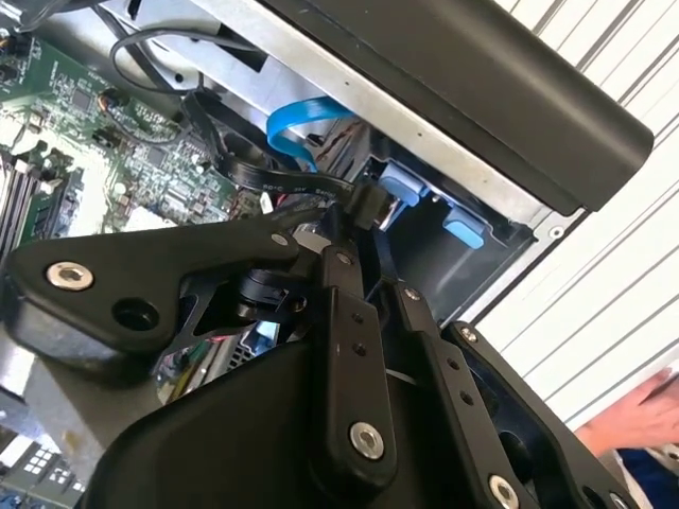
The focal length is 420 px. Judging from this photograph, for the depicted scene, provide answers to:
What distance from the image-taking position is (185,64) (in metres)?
0.28

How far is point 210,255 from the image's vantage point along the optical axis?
3.68 inches

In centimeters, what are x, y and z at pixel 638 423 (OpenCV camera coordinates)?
(38.6, 22.0, 53.3)

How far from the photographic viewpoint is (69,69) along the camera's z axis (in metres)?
0.28

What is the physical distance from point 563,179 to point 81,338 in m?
0.14

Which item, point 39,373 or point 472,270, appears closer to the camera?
point 39,373

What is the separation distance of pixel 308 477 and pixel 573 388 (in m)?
0.42

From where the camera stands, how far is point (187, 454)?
0.191ft

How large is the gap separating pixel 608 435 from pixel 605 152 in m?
0.58

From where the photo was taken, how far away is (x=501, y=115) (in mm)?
131

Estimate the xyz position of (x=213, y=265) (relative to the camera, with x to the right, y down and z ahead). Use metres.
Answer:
(-0.027, 0.003, 0.091)

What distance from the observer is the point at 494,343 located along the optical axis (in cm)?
38.2

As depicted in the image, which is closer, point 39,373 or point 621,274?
point 39,373

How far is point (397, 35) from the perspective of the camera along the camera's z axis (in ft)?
0.40

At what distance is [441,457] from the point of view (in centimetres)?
7.5

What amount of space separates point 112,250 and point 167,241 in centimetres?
1.2

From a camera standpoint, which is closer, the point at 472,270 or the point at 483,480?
the point at 483,480
